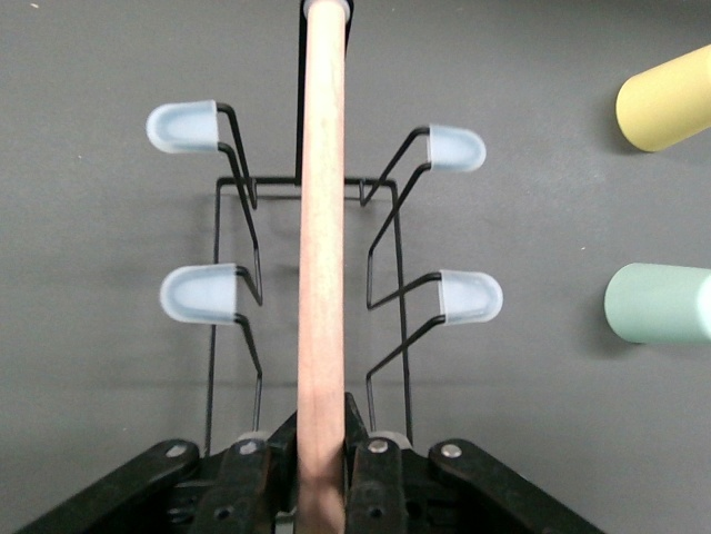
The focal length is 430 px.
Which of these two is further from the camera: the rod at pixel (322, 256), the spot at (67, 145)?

The spot at (67, 145), I'd say.

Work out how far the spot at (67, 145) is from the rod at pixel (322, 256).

Roughly 27.9cm.

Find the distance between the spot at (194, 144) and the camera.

Its depth is about 14.8cm.

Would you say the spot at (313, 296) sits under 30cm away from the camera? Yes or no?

yes

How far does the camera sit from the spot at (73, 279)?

About 30.4cm from the camera.

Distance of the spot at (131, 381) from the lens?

It's 30.7cm away.

